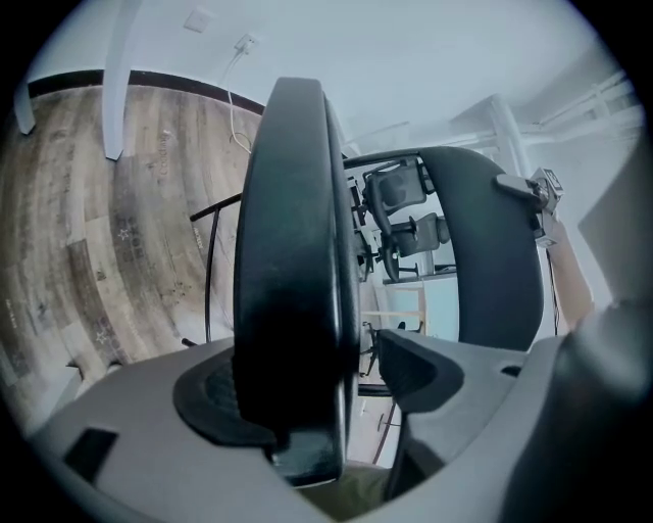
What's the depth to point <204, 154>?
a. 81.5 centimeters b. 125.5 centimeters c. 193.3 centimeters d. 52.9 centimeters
d
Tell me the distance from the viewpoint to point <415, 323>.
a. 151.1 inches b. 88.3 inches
b
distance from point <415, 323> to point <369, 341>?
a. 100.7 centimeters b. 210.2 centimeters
a
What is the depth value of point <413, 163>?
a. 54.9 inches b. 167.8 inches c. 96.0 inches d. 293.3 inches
a
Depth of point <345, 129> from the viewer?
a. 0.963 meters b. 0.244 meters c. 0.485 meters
a
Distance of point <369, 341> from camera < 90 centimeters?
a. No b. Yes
a
